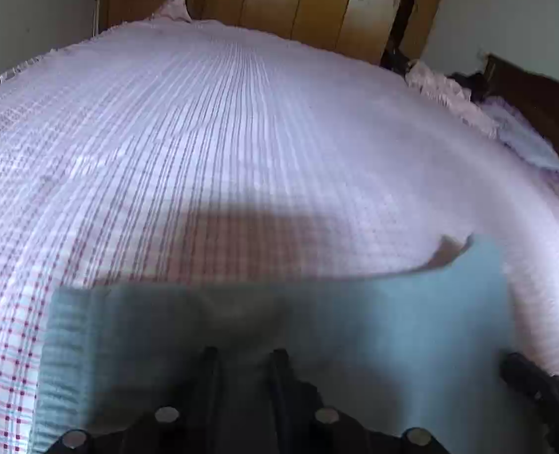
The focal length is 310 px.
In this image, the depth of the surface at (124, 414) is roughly four inches.
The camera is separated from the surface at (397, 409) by five inches.
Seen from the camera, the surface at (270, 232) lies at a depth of eight inches.
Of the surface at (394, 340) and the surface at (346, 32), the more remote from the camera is the surface at (346, 32).
